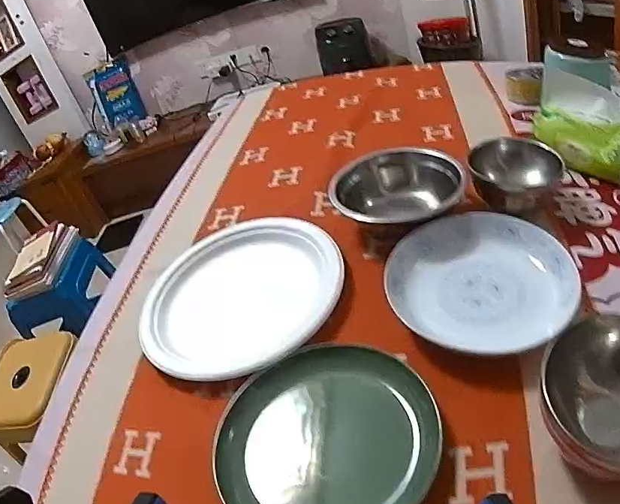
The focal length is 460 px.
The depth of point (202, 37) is 214 cm.
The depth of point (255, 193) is 66 cm.
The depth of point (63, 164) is 219 cm.
